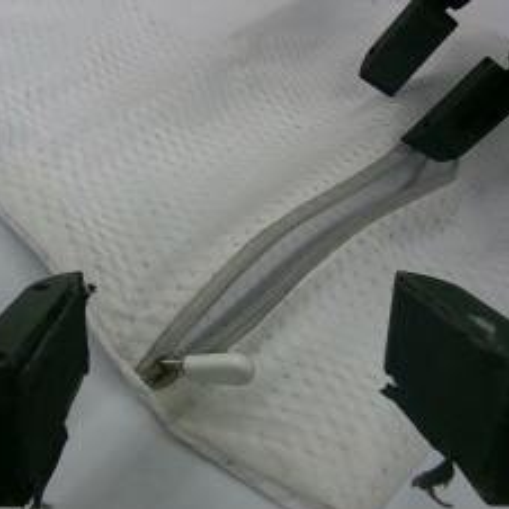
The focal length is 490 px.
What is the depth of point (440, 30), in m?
0.225
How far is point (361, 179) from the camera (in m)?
0.209
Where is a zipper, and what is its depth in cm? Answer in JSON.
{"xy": [293, 244], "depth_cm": 18.6}
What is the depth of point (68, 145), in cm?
20.6
